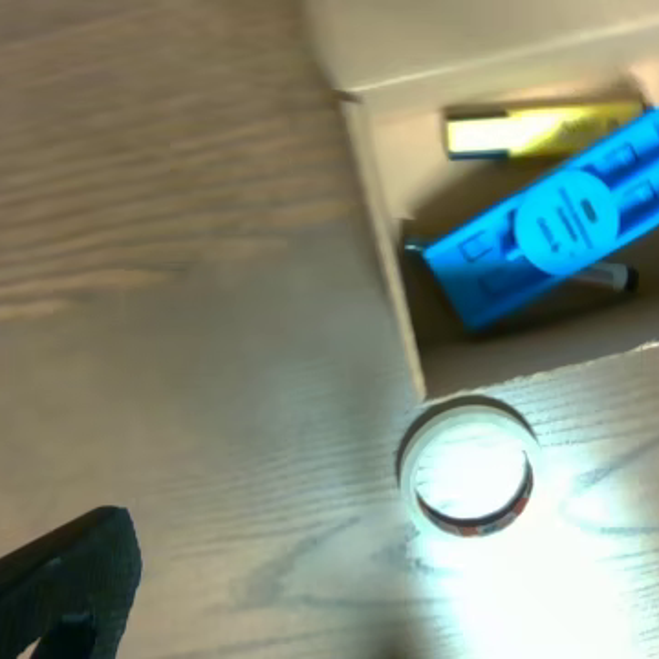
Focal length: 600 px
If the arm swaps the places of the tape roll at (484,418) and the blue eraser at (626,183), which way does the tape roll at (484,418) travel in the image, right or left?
right
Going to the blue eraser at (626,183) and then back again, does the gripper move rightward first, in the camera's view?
yes
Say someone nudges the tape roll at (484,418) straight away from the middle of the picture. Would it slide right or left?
right
